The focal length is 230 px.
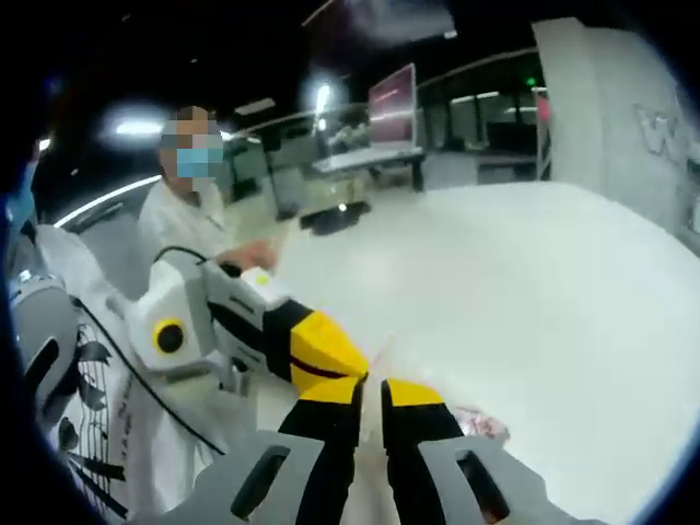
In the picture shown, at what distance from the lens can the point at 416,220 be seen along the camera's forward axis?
0.502m

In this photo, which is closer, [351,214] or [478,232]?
[478,232]

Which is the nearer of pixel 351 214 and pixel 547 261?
pixel 547 261

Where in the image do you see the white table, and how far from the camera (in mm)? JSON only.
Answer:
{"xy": [525, 273], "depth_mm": 274}

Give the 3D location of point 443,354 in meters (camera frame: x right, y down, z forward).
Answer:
(0.074, 0.080, 0.198)

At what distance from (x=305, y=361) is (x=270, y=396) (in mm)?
97

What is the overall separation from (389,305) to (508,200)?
0.548 meters

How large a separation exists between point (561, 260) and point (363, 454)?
393 mm

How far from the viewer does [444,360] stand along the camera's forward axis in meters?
0.192

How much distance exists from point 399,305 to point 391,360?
8.1cm

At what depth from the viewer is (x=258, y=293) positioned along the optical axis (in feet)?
0.419

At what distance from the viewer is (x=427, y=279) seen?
306 mm

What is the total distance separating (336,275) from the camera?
34.8 centimetres

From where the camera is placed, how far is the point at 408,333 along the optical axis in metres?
0.230

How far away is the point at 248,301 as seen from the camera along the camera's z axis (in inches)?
5.00

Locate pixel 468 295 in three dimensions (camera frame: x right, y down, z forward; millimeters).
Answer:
(129, 32, 263)

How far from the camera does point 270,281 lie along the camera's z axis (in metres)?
0.144

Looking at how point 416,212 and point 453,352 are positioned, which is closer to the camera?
point 453,352
